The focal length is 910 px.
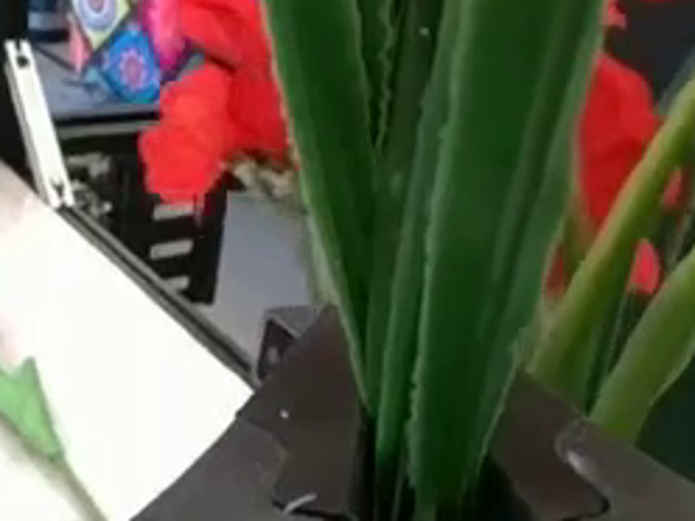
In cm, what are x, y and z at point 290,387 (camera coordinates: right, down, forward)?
(-0.5, 1.1, 8.2)

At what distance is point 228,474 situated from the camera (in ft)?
0.218

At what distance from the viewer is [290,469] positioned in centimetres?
6.7

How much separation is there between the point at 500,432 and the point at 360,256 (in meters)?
0.018

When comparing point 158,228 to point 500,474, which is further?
point 158,228

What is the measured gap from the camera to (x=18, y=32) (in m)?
0.736

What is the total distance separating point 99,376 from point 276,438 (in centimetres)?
44.4

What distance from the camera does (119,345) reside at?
0.527 m

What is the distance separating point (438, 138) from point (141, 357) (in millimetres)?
475

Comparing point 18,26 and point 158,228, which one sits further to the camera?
point 158,228

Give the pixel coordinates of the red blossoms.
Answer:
[242, 99]

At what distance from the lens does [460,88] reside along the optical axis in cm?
6.4

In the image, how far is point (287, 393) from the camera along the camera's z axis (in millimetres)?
81

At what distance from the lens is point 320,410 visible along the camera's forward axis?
77 millimetres

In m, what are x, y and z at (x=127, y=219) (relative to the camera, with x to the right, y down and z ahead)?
(-0.214, -0.040, 0.871)

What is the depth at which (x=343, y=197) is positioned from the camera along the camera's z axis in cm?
7.6

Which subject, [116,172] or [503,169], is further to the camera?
[116,172]

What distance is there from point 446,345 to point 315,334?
0.088ft
